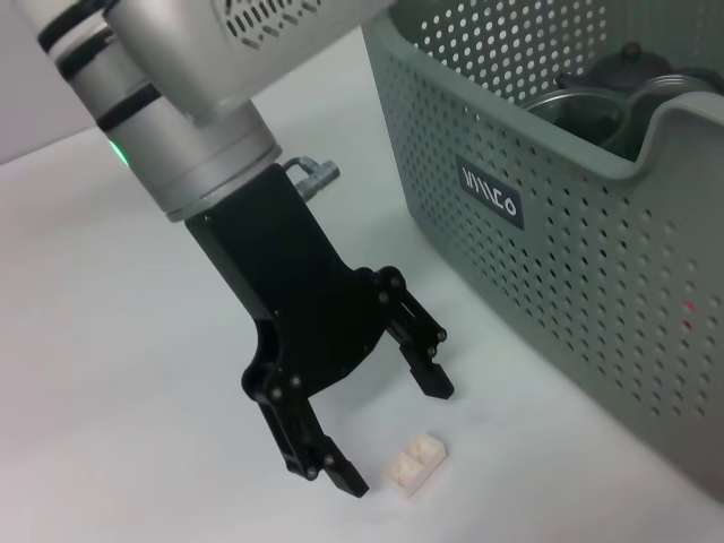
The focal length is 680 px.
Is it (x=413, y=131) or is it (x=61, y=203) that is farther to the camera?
(x=61, y=203)

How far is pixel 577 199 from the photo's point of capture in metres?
0.268

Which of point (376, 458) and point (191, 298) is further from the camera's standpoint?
point (191, 298)

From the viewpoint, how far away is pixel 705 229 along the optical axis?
21.6 cm

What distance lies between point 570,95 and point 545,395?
6.89 inches

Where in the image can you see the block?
(417,462)

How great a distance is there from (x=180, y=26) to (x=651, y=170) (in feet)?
0.513

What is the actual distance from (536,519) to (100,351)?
31.0 centimetres

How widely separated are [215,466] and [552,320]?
19.6 cm

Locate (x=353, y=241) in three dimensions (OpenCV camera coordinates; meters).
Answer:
(-0.011, -0.024, 0.497)

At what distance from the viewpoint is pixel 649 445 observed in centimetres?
32.4

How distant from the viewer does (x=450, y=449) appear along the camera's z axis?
0.350m

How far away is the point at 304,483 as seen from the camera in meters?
0.355

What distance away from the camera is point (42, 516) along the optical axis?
379 mm

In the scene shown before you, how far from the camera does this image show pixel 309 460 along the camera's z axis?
0.300 metres

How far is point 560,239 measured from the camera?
294 mm

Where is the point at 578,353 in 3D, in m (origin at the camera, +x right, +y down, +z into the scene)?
(0.101, 0.038, 0.333)

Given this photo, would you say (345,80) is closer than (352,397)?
No
